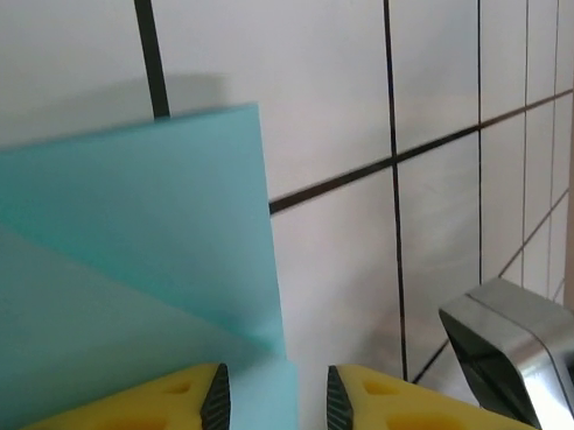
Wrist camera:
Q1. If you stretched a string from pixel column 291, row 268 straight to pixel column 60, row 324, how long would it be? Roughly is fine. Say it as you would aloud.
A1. Seven centimetres.

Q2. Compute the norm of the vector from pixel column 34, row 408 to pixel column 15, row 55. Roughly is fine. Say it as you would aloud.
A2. Six centimetres.

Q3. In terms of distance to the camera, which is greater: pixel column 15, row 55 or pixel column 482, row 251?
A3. Pixel column 482, row 251.

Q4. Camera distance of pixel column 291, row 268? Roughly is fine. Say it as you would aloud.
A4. Thirteen centimetres.

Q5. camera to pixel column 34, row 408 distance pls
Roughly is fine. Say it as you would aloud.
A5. Seven centimetres.

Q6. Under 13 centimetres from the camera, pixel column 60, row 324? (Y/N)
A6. Y.

